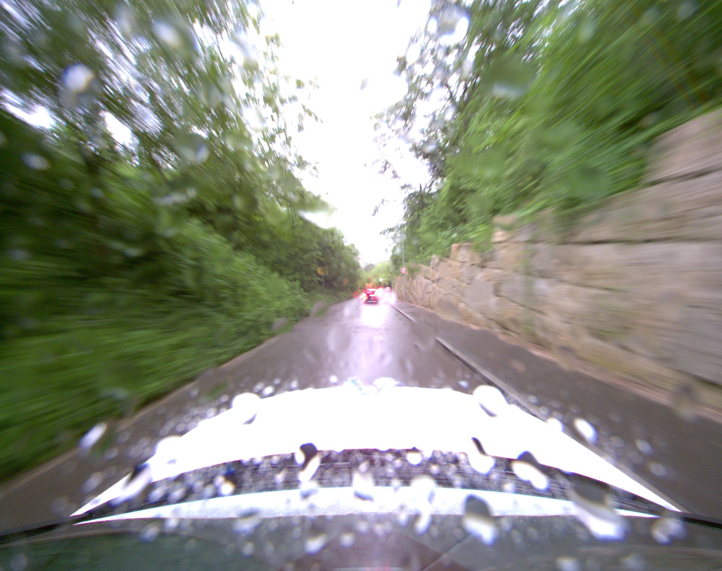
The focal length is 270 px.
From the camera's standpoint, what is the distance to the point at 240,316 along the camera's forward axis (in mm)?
7413

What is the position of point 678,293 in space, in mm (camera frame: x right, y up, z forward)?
(3625, -113, 3138)

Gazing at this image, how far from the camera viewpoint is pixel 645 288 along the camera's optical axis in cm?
352

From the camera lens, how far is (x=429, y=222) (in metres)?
20.3

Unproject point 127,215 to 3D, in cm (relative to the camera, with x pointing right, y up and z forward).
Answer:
(-640, 182, 724)

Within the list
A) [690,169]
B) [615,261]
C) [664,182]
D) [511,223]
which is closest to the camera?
[690,169]

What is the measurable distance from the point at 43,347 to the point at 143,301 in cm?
342

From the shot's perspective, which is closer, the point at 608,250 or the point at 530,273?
the point at 608,250

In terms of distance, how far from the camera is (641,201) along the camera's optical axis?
3.59 metres

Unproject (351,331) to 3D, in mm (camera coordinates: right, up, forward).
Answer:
(-480, -1569, 9013)

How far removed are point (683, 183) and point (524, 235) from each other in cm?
327

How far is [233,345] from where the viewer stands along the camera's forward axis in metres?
6.14

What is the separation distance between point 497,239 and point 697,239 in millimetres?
4668

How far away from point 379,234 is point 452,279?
2682 cm

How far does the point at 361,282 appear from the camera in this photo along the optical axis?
56.0 meters

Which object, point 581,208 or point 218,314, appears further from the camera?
point 218,314

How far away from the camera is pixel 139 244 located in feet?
24.0

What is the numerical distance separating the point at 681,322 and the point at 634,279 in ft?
2.47

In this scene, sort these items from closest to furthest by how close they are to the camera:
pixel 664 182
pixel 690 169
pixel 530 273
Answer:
1. pixel 690 169
2. pixel 664 182
3. pixel 530 273

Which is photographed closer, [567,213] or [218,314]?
[567,213]

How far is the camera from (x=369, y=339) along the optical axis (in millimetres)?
7716

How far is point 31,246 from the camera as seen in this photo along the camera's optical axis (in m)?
3.34

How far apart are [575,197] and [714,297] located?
10.1 feet
